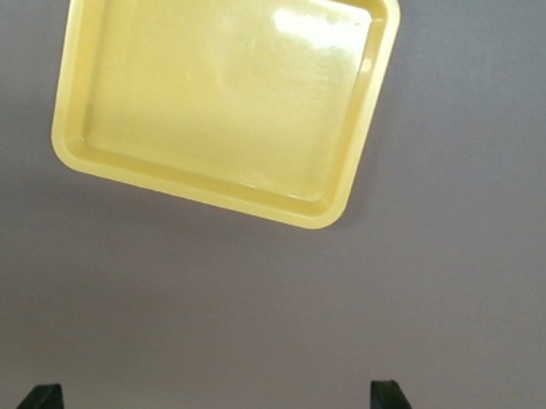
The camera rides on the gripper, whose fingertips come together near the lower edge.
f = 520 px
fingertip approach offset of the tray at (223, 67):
0.421 meters.
